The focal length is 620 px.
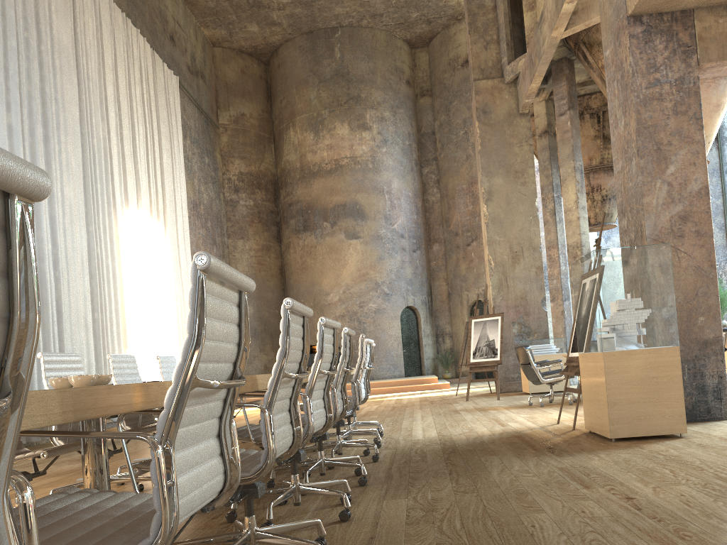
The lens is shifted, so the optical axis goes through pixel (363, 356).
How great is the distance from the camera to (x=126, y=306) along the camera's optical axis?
12.3m

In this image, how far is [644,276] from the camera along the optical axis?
53779mm

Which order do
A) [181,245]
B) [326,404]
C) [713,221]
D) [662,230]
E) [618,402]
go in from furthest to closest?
[181,245], [713,221], [662,230], [618,402], [326,404]

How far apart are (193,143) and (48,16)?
723 centimetres

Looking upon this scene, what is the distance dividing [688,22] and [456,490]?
5.14m

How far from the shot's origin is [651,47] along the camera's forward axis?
5861mm

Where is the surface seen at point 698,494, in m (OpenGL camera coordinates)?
(1.64, -0.68, -3.05)

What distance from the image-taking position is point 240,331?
1681mm

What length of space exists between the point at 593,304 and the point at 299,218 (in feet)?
116

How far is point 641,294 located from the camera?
5517cm

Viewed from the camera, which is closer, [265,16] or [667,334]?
[265,16]

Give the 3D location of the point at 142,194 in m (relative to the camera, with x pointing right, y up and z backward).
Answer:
(-4.71, 3.47, -13.28)

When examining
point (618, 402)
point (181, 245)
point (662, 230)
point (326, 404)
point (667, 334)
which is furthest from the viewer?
point (667, 334)

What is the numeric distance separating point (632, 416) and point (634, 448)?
1.48 feet

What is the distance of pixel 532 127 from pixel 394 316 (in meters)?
7.14

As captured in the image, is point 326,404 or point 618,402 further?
point 618,402

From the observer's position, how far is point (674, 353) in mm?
4928

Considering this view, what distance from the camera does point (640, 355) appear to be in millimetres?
4951

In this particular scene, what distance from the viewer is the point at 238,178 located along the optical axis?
67.1ft

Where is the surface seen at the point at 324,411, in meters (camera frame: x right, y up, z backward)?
(-0.22, -0.30, -3.46)

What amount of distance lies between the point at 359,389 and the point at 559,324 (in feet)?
30.2

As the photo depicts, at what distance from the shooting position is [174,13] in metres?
16.9

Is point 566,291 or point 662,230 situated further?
point 566,291
